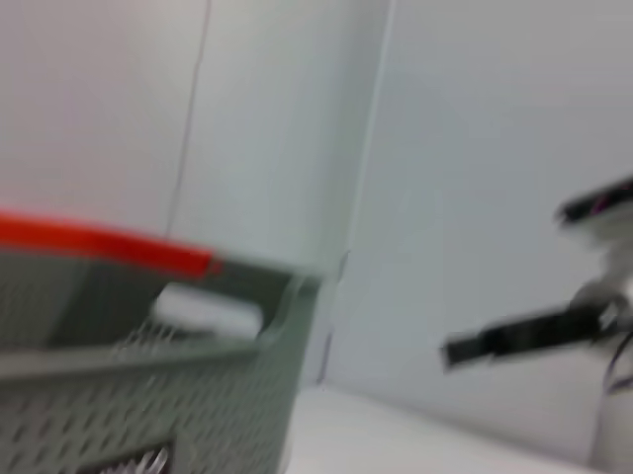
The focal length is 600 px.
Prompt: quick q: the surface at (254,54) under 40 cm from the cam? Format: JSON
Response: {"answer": false}

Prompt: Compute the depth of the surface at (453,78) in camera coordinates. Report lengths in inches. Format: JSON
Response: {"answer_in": 35.0}

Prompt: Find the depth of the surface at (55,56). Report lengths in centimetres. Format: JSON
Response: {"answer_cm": 48.9}

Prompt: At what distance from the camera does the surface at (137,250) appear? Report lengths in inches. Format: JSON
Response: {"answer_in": 20.7}

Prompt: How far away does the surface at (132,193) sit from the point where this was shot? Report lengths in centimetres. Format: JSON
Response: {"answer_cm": 57.5}

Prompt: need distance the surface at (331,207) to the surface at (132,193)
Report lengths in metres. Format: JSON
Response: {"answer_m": 0.372}

